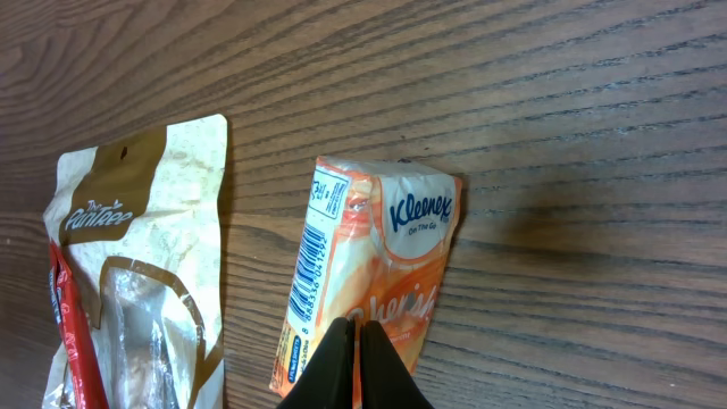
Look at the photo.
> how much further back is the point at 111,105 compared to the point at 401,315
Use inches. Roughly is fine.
4 in
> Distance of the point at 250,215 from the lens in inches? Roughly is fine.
7 in
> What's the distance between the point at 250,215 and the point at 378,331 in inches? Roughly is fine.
4 in
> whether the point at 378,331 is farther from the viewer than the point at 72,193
nope
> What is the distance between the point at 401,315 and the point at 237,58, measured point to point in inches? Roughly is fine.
6 in
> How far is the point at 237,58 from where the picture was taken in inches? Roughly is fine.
7 in
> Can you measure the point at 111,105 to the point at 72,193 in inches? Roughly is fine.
2 in
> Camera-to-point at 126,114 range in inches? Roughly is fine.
9 in
